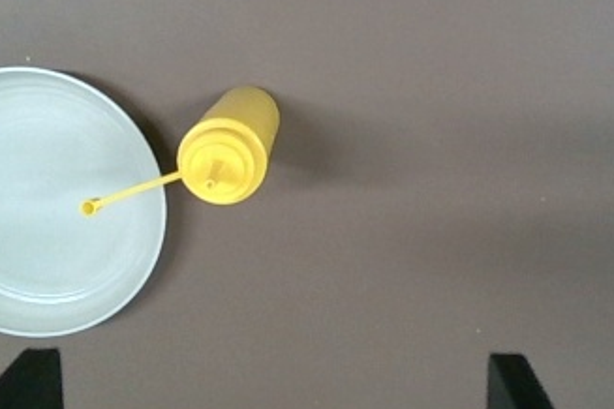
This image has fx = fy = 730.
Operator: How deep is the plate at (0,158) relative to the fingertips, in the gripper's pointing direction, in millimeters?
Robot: 364
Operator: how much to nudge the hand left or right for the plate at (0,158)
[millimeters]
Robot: left 224
